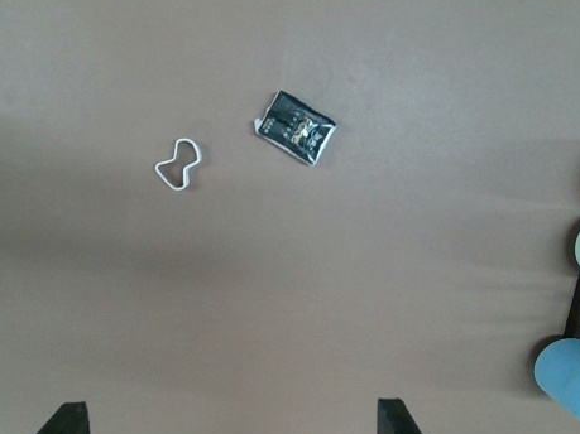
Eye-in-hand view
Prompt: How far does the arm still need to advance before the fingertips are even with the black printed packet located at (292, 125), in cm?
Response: Something like 38.0cm.

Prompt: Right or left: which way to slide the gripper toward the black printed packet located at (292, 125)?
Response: For the black printed packet located at (292, 125), it's right.

